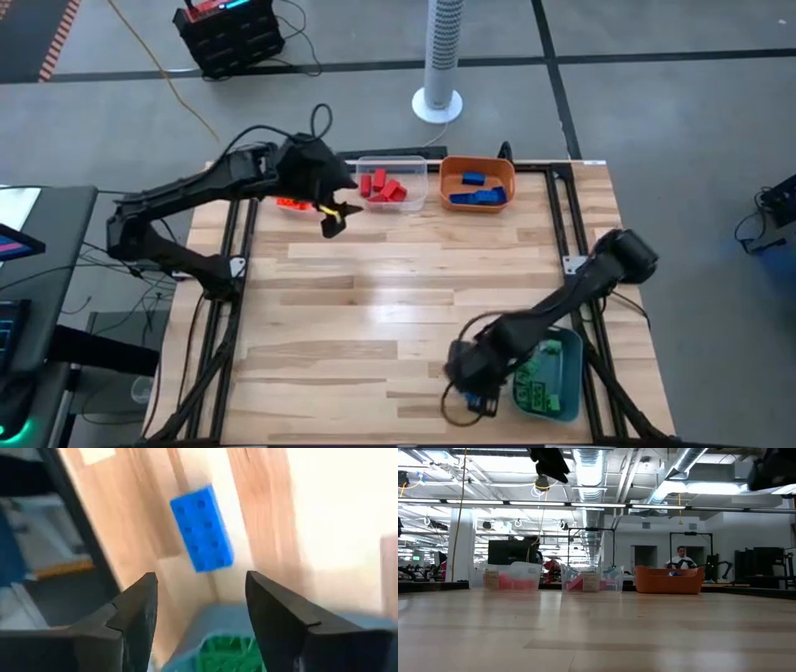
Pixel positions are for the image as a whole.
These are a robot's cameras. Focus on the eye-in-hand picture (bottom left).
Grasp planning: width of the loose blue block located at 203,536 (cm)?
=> Approx. 3.5 cm
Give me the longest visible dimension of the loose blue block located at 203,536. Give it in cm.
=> Approx. 6.6 cm
